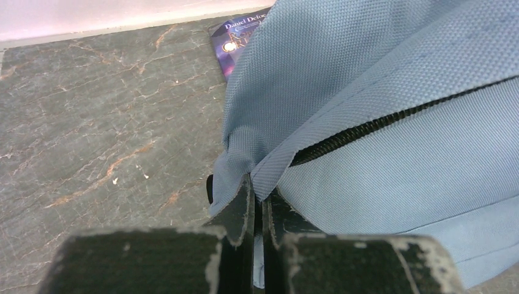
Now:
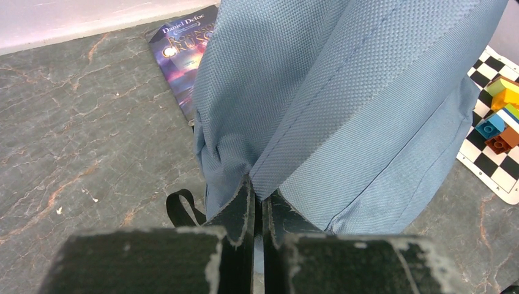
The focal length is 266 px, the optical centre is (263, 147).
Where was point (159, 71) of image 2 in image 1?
[217, 64]
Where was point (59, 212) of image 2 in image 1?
[114, 182]
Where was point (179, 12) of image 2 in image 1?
[242, 10]
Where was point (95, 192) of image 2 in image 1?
[147, 169]
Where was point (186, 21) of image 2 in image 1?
[248, 19]
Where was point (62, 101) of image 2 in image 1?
[128, 82]
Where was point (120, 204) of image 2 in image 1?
[167, 184]
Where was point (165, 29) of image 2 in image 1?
[227, 25]
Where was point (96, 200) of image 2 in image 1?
[147, 177]
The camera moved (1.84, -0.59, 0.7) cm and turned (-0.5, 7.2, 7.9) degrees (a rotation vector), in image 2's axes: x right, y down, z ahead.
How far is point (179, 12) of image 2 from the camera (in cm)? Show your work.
Same point in image 1: (242, 10)
Lens distortion: small
Corrected for the turn = (242, 10) rotated by (0.5, -7.2, -7.9) degrees = (188, 11)
Disparity in x = 188 - 179 = 9 px, too small to triangulate
Depth ≈ 56.0 cm
